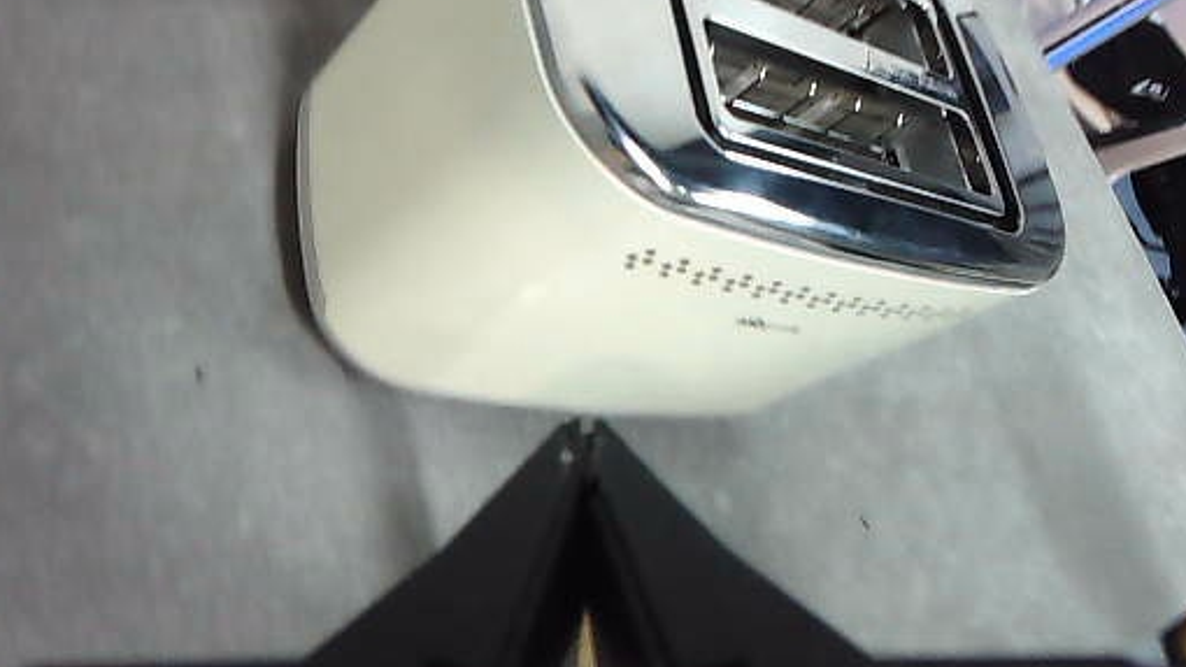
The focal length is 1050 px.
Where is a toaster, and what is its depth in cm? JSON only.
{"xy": [666, 147], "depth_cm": 27.6}
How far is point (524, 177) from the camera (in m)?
0.289
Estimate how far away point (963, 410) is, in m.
0.652
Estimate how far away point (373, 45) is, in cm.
36.6
